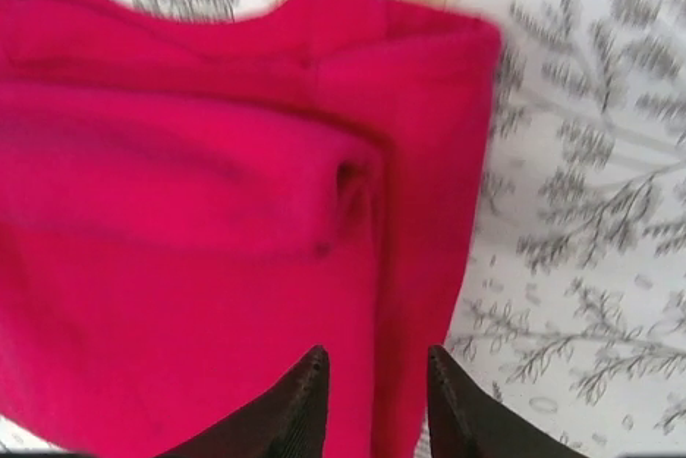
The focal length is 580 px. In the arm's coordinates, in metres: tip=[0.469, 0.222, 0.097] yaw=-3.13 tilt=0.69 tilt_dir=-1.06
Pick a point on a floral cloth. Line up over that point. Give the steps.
Floral cloth: at (655, 303)
Spot straight below the gripper: (446, 288)
Gap right in the image ≈ 0.070 m
Gap up in the image ≈ -0.001 m
Image right, in the arm's axes = (cos(yaw), sin(yaw)) = (cos(-3.13), sin(-3.13)) = (-1.000, -0.012)
Image up, in the arm's axes = (-sin(yaw), cos(yaw)) = (0.012, -1.000)
Move = gap right × image right + gap up × image up = 0.070 × (-1.000, -0.012) + (-0.001) × (0.012, -1.000) = (-0.070, 0.000) m
New position = tip + move = (0.469, 0.222) + (-0.070, 0.000) = (0.399, 0.222) m
Distance to move = √((-0.070)² + 0.000²) = 0.070 m
Lined up before the move (within 0.02 m)? 0.070 ≥ 0.02, so no
